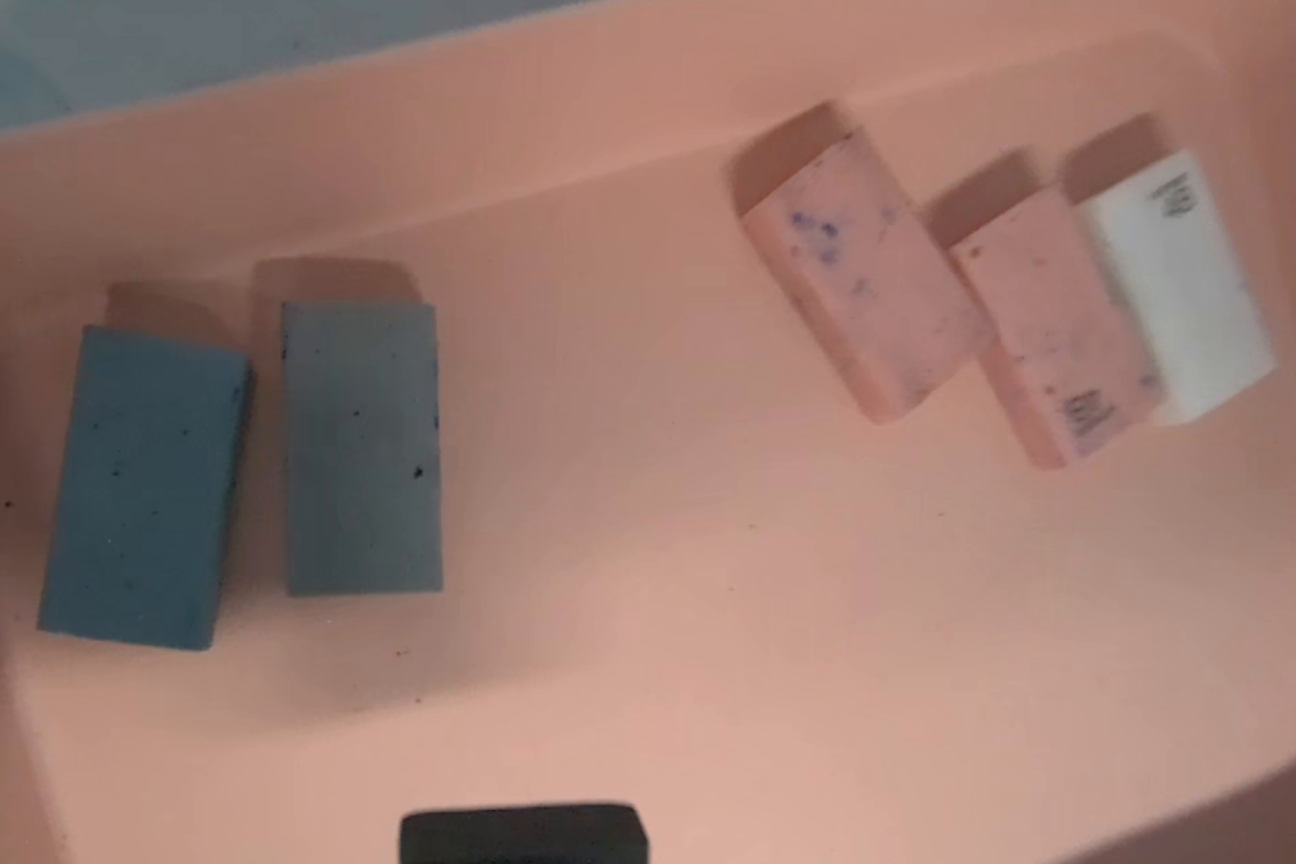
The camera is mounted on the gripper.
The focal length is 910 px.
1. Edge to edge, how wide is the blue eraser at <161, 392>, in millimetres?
I'd estimate 24 mm.
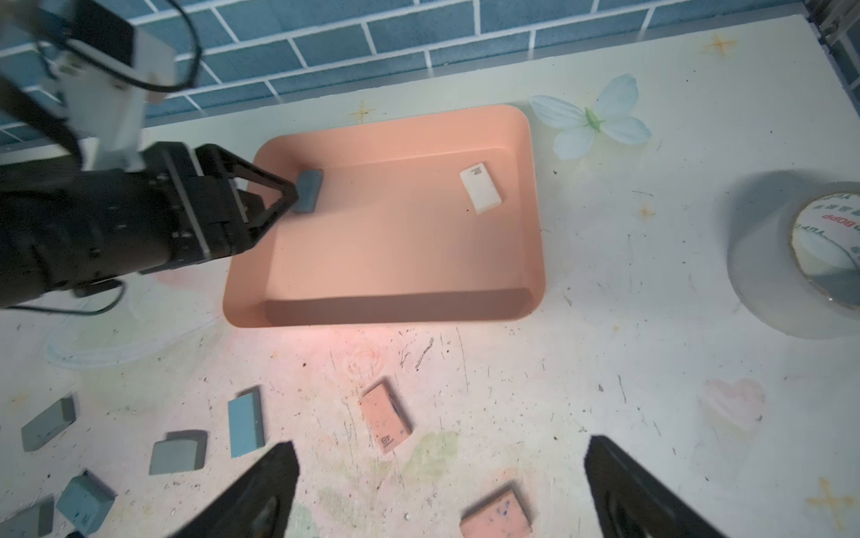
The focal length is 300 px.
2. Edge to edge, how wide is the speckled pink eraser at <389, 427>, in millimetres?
I'd estimate 26 mm.
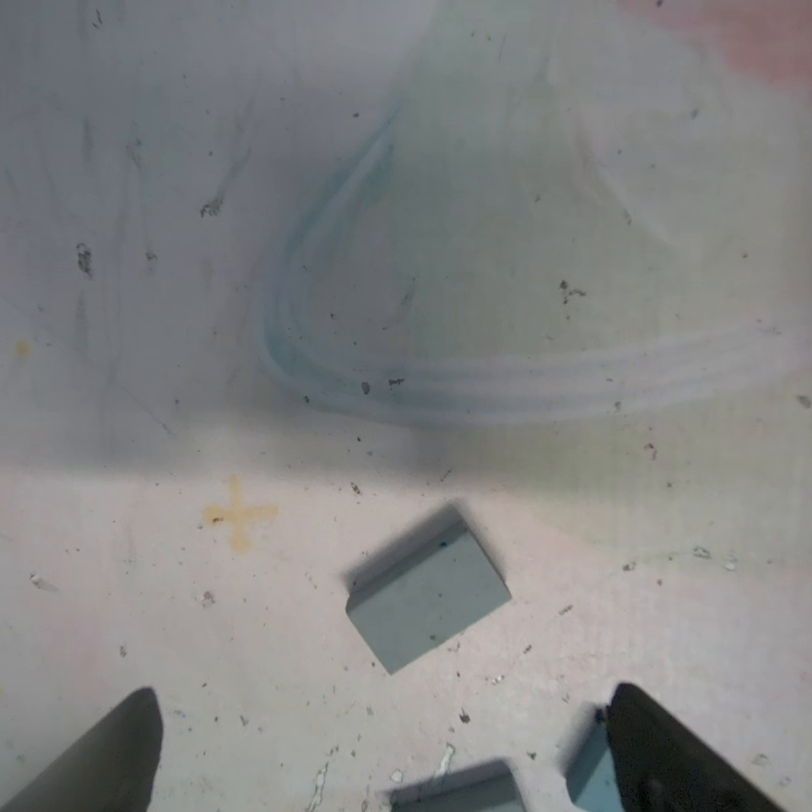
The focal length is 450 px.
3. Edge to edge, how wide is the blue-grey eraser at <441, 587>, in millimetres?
I'd estimate 26 mm.
